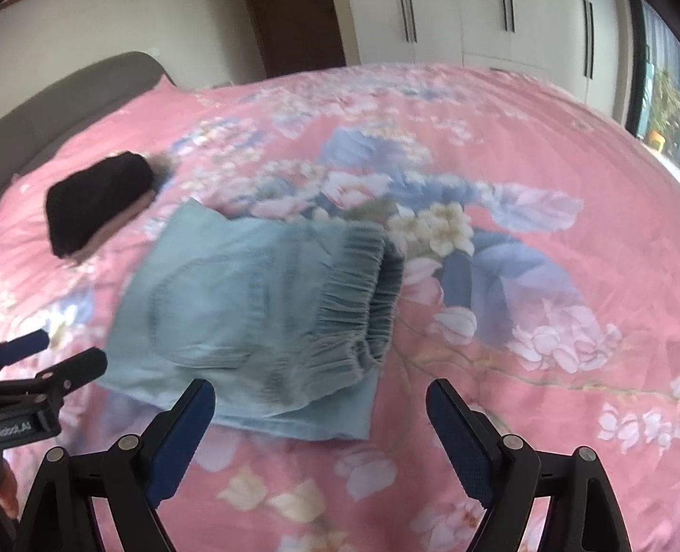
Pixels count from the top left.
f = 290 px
Tell me the distance between pixel (256, 95) and pixel (488, 460).
A) 117.0 centimetres
B) 54.1 centimetres
Answer: A) 117.0 centimetres
So is pixel (488, 460) further from the camera than 3 centimetres, would you say?
A) Yes
B) No
Answer: A) Yes
Work out how far pixel (223, 231) is from the camera's viewpoint.
A) 262.7 centimetres
B) 122.4 centimetres
C) 57.1 centimetres
D) 26.6 centimetres
Answer: D) 26.6 centimetres
Pixel (198, 184) vs pixel (278, 313): is the first one farther from the camera?
A) No
B) Yes
Answer: B) Yes
Let me check the distance from pixel (517, 421) to pixel (198, 184).
A) 50.8 centimetres
B) 83.1 centimetres
Answer: A) 50.8 centimetres
How long would a straight line from pixel (289, 209) to pixel (278, 313) be?
A) 5.5 centimetres
B) 15.9 centimetres
C) 11.2 centimetres
D) 7.9 centimetres
Answer: B) 15.9 centimetres
Report the depth value at pixel (517, 421).
A) 14.8 centimetres
B) 10.3 centimetres
Answer: A) 14.8 centimetres
